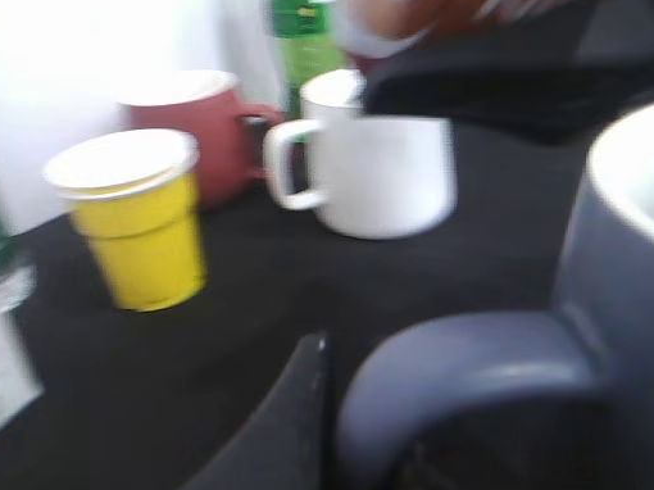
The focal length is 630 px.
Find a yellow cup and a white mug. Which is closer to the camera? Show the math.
Yellow cup: pixel (145, 222), depth: about 32.0 cm
White mug: pixel (375, 172), depth: about 35.6 cm
Comparison: 32.0 < 35.6
Closer: yellow cup
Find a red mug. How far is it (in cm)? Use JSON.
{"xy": [201, 134], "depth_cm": 42.1}
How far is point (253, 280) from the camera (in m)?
0.355
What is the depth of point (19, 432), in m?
0.275
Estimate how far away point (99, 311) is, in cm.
34.9
